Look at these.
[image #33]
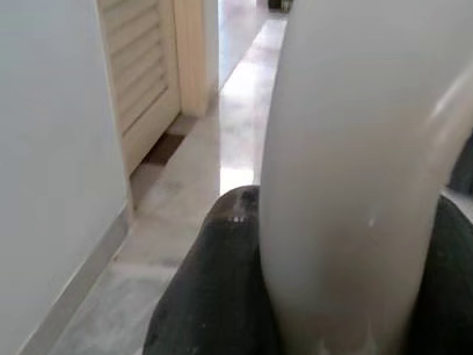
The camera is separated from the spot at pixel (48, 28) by 862 mm.
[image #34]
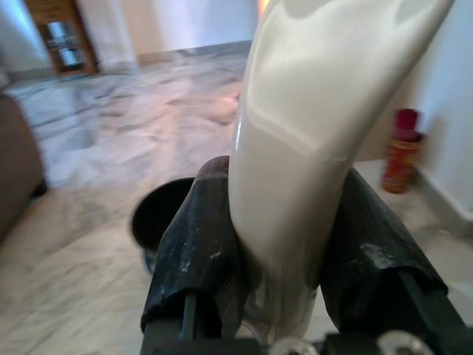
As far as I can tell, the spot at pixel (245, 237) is 63 mm from the camera.
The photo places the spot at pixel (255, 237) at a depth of 62 mm.
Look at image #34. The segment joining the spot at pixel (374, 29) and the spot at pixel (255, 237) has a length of 51 mm.
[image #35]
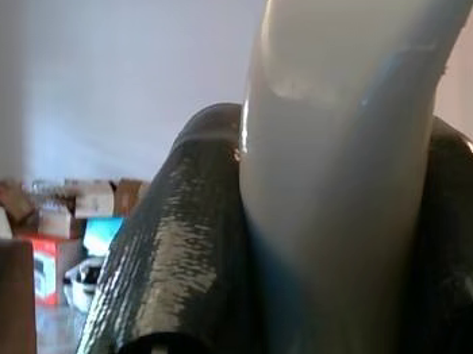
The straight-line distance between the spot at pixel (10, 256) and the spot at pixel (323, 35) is 1091 mm.
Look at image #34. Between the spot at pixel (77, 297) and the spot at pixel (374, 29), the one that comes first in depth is the spot at pixel (374, 29).
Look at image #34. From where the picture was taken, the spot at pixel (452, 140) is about 934 mm away.
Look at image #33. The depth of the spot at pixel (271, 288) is 63 mm.
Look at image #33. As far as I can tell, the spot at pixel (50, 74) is 877 mm from the camera.
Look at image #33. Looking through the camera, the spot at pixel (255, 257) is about 67 mm away.
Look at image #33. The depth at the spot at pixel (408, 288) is 60 mm.
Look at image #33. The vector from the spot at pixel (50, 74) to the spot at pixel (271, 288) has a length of 901 mm.
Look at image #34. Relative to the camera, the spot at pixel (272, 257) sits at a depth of 62 mm.
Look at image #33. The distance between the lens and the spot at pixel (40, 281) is 907 mm.
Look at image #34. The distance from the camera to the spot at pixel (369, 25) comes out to 64 mm.
